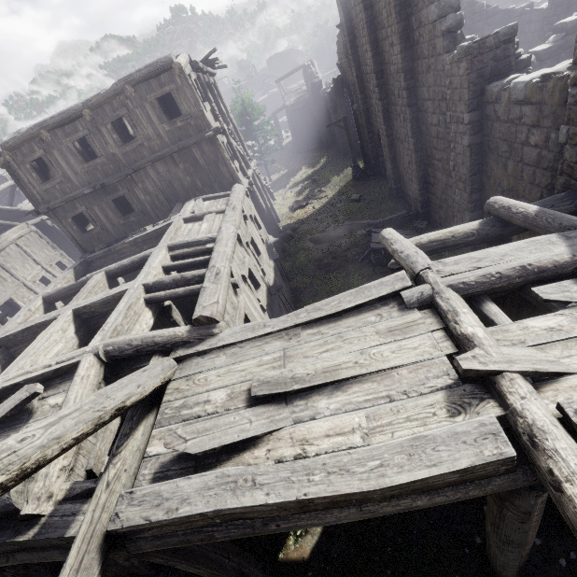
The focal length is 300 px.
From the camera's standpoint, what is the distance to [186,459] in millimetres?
3820

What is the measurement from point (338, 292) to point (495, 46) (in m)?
9.49

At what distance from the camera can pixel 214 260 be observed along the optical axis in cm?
704

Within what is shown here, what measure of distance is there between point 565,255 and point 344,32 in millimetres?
22344

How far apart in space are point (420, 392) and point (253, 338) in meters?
2.73

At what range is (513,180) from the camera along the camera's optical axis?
27.9 ft

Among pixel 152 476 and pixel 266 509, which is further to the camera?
pixel 152 476

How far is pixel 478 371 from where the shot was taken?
3.10m

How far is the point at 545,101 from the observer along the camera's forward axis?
664cm

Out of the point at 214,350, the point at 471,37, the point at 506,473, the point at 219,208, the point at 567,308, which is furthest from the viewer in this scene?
the point at 471,37

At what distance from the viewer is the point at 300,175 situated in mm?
30396

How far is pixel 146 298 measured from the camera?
722 cm

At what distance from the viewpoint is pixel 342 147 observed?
30.2 m

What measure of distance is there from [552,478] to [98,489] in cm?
485

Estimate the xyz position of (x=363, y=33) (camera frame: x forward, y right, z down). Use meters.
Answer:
(15.62, 3.93, -13.36)

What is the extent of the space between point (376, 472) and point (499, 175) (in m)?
9.84

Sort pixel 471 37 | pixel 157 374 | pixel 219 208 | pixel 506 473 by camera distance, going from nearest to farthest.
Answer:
pixel 506 473 → pixel 157 374 → pixel 219 208 → pixel 471 37

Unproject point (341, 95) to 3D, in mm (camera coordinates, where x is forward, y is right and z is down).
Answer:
(25965, 4585, -16763)

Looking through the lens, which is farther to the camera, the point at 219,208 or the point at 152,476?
the point at 219,208

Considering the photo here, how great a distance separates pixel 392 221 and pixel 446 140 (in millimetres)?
5436

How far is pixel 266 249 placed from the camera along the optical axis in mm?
12771

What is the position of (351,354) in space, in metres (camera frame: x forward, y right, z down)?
(4.09, 0.86, 0.90)

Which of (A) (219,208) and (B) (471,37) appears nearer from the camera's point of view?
(A) (219,208)
